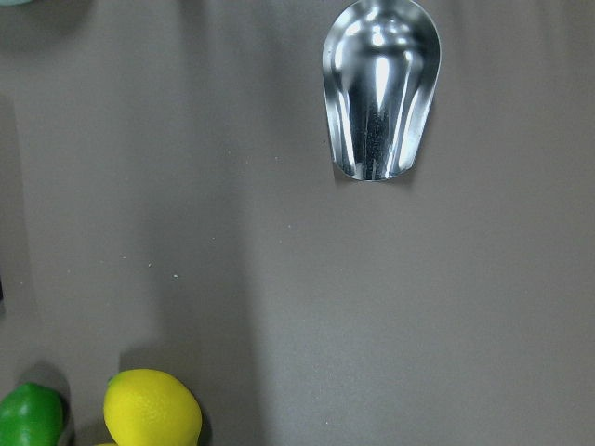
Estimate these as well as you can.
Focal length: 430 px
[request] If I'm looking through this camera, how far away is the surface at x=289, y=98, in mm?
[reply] 391 mm.
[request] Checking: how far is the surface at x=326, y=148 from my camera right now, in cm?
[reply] 39.0 cm.
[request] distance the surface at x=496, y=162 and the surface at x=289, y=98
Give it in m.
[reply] 0.194 m.
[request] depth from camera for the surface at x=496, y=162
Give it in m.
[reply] 0.382 m.
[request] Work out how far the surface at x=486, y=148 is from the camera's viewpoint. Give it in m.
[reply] 0.382 m.
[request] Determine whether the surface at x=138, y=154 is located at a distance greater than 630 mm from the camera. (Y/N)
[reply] N.
